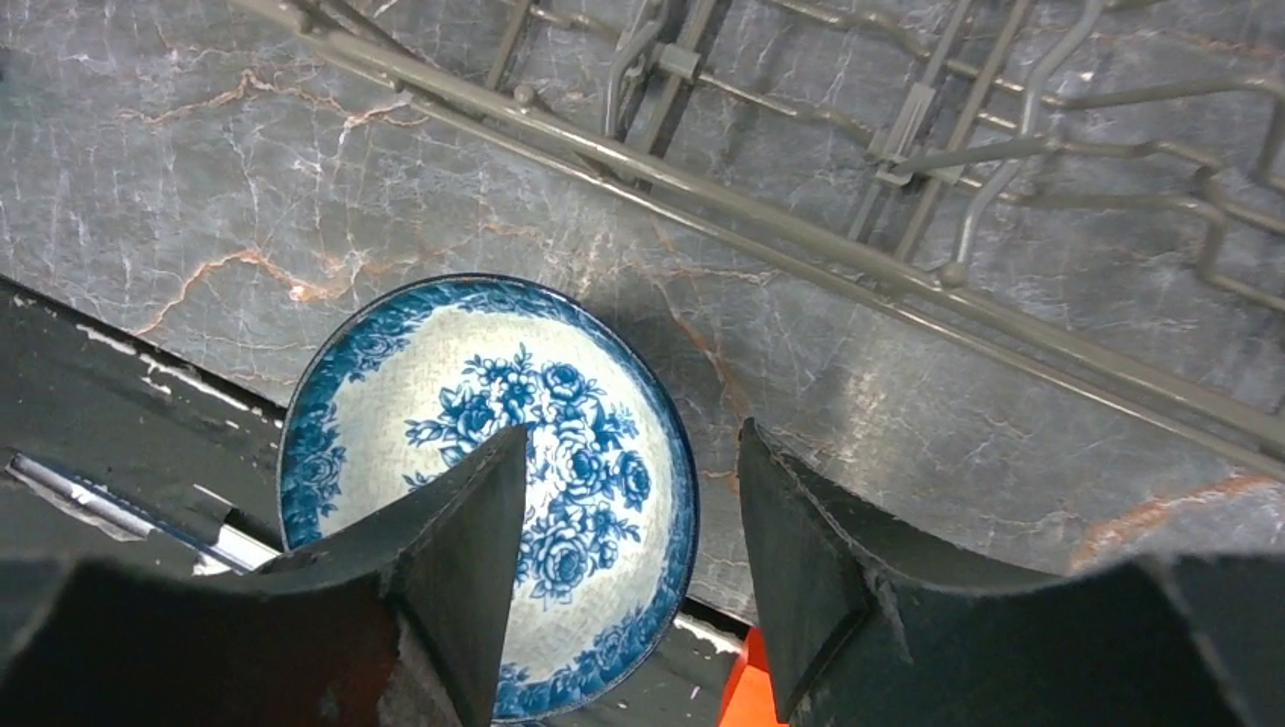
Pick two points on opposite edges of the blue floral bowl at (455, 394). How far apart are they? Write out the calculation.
Physical span ≈ 11.6 cm
Edge pixels: (329, 340), (671, 621)
Apparent span = √((671 − 329)² + (621 − 340)²) = 443 px
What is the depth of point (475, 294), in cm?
17.2
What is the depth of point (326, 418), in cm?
18.7
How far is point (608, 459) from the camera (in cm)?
20.7
